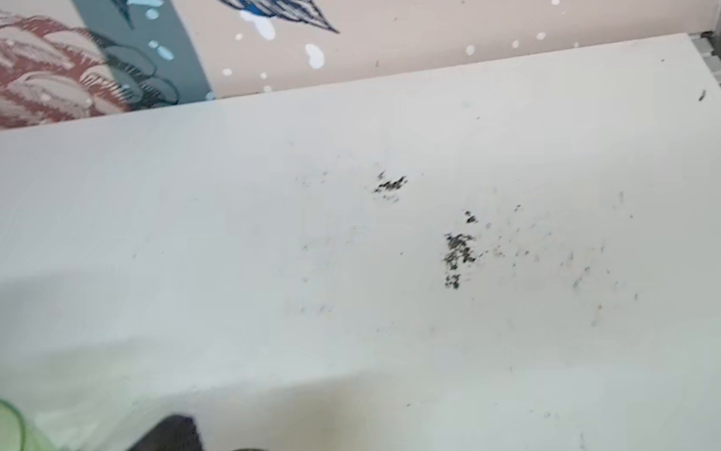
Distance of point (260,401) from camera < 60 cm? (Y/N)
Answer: Y
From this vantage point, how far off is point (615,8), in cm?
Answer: 54.9
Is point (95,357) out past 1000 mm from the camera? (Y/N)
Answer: N
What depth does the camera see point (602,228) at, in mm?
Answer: 450
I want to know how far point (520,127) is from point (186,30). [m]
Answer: 0.339
